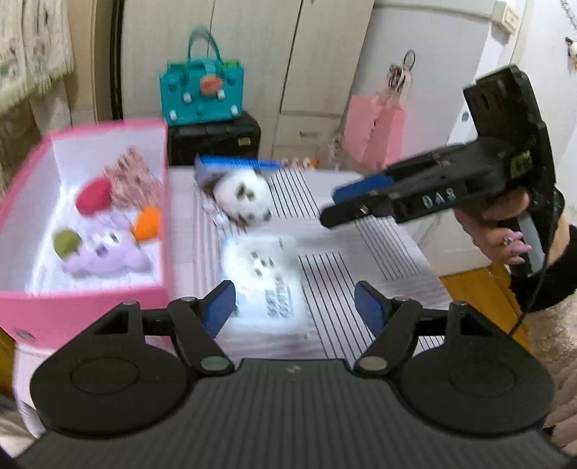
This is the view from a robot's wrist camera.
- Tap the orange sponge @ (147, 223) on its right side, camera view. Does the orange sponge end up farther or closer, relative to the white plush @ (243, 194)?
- farther
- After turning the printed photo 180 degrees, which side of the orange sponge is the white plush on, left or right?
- left
